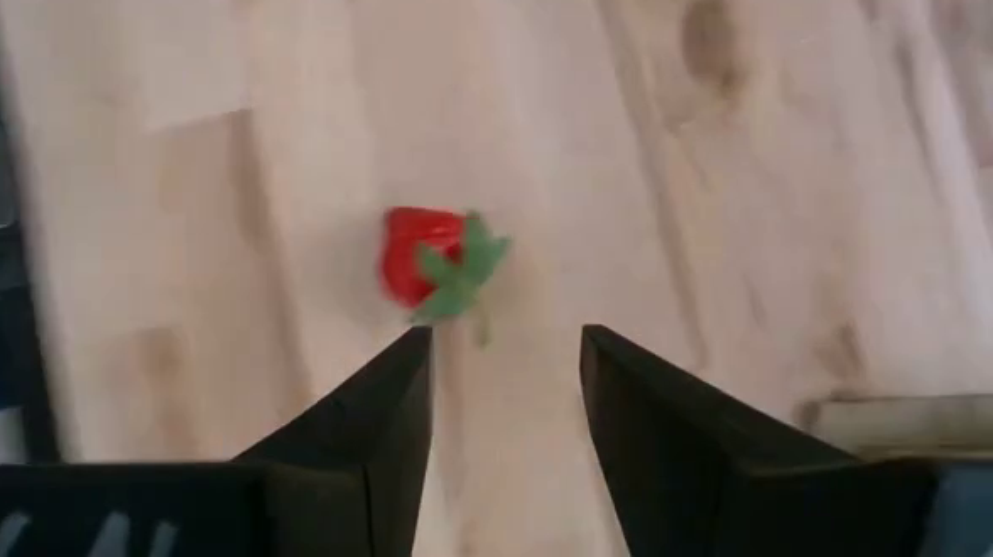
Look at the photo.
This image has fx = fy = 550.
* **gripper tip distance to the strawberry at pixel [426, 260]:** 5 centimeters.
